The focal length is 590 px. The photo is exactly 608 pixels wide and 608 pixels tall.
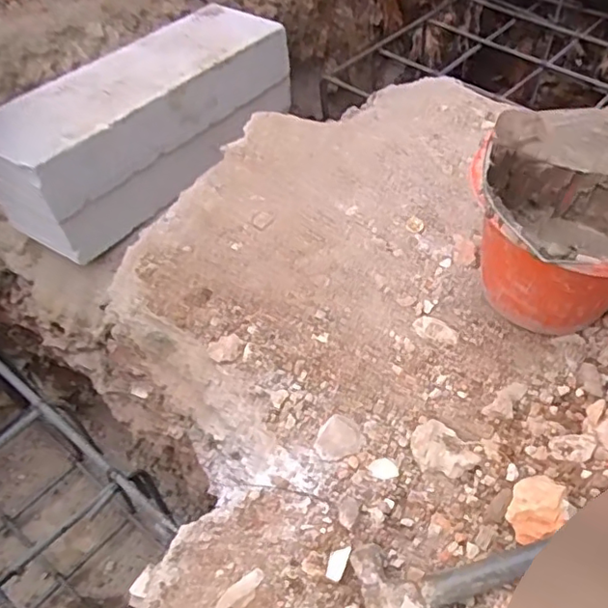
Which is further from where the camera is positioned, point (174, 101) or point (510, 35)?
point (510, 35)

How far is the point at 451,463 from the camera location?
0.572 m

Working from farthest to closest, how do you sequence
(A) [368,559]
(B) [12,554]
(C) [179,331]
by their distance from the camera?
(B) [12,554] > (C) [179,331] > (A) [368,559]

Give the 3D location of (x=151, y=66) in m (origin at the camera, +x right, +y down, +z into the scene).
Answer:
(-0.254, -0.400, 1.112)

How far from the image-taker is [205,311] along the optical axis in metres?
0.729

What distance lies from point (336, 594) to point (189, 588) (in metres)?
0.133

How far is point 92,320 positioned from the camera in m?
1.094

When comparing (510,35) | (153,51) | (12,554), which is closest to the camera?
(153,51)

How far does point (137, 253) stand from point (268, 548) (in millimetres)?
450

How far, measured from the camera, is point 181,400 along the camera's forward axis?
0.786 metres

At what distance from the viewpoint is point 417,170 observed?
0.872m

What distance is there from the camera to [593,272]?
1.750 feet

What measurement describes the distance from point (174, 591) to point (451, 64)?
5.788ft

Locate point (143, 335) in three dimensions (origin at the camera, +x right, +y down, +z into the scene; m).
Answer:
(-0.201, 0.043, 0.781)

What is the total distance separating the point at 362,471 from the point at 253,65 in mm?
844

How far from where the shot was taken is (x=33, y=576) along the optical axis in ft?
4.154

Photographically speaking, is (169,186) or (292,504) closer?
(292,504)

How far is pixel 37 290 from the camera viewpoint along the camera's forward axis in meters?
1.142

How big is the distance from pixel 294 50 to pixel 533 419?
1.281 m

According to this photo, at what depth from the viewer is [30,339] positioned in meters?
1.336

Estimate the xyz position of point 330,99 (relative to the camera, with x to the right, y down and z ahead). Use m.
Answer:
(0.082, -0.557, 1.721)

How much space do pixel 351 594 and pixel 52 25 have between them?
120.0 centimetres

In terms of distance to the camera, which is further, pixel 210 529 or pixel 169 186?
pixel 169 186
